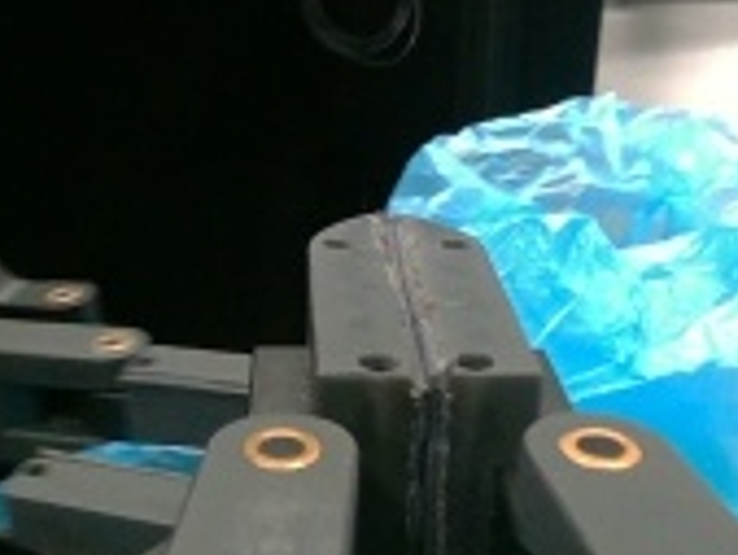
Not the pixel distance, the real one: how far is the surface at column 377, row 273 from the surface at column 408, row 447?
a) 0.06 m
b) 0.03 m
b
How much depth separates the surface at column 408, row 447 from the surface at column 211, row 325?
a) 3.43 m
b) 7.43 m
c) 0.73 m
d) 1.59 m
d
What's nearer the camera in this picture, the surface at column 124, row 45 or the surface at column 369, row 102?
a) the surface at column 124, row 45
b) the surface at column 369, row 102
a
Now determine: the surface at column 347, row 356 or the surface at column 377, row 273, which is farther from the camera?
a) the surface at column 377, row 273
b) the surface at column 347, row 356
a
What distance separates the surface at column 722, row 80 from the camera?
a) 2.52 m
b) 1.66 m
b
